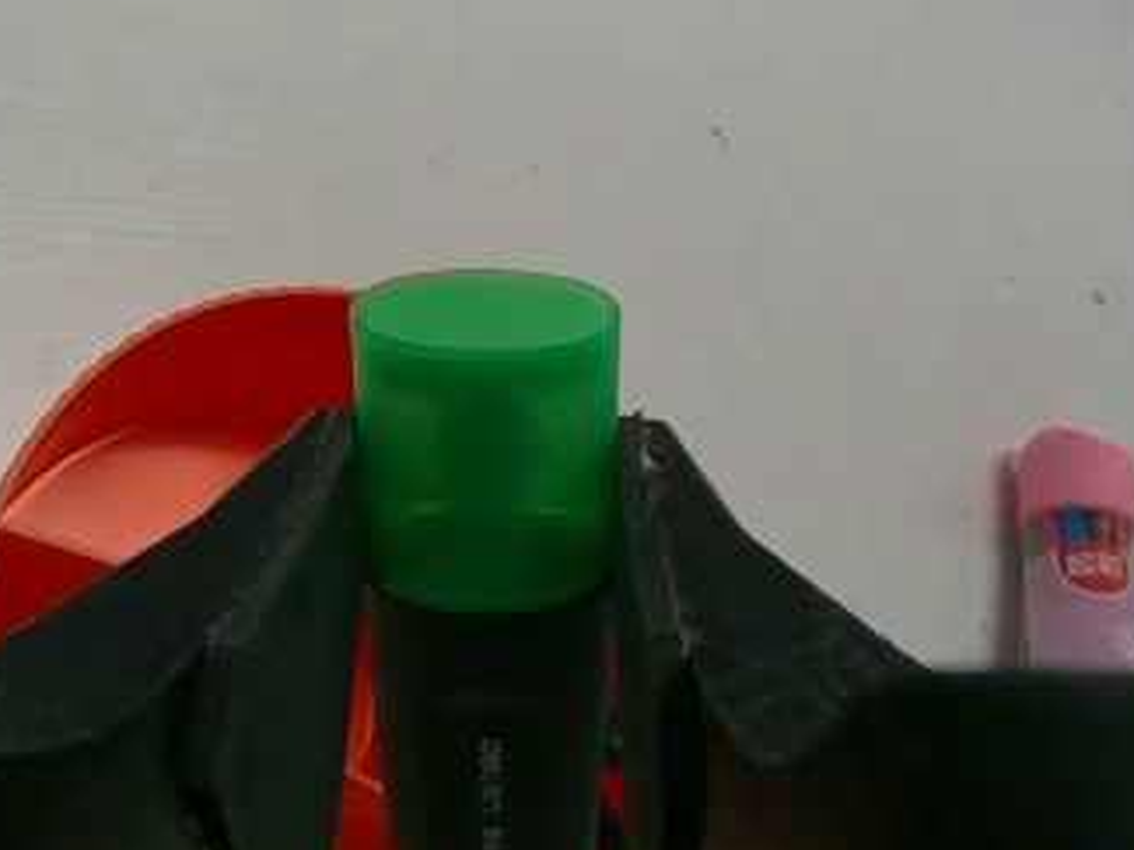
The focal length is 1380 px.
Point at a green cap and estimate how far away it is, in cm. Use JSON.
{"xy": [484, 365], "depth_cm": 12.2}
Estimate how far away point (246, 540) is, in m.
0.10
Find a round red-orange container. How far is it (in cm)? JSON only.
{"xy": [204, 390], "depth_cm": 32.0}
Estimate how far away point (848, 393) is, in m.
0.49
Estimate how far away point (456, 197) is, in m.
0.44
